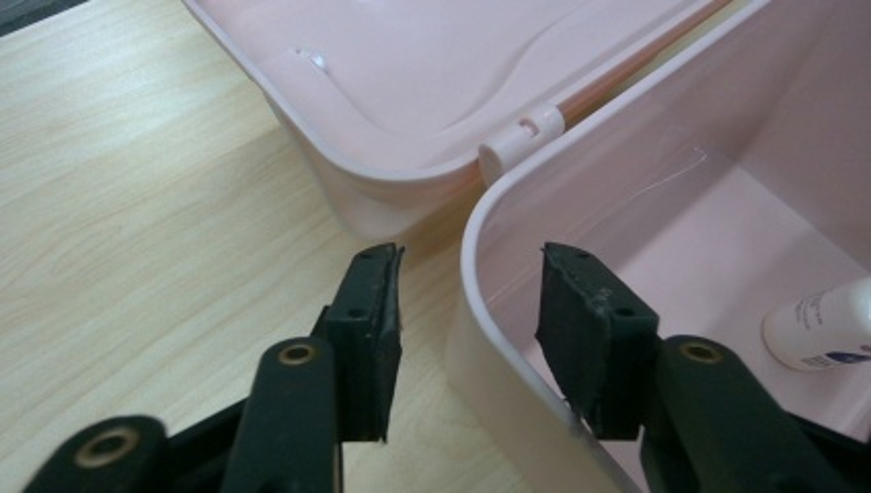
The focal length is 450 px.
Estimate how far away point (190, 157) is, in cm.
23.9
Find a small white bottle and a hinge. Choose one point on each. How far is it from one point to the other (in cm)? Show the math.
Small white bottle: pixel (822, 327), depth ≈ 18.4 cm
Hinge: pixel (524, 140), depth ≈ 9.9 cm
Offset across the image ≈ 15.2 cm
Depth offset = 18.4 - 9.9 = 8.5 cm
Total distance = √(offset across the image² + depth offset²) = √(15.2² + 8.5²) = 17.4 cm
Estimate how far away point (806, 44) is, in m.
0.191
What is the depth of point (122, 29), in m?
0.271
